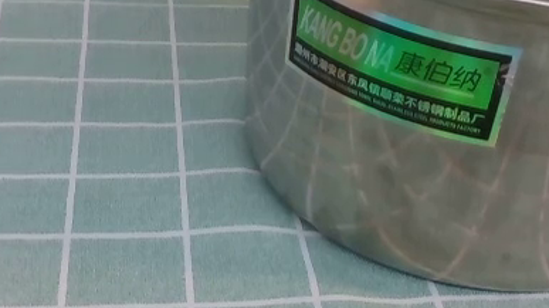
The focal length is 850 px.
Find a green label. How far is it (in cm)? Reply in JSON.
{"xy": [406, 73], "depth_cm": 29.7}
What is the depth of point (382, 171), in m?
0.343
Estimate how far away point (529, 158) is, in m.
0.312
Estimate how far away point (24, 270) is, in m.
0.347
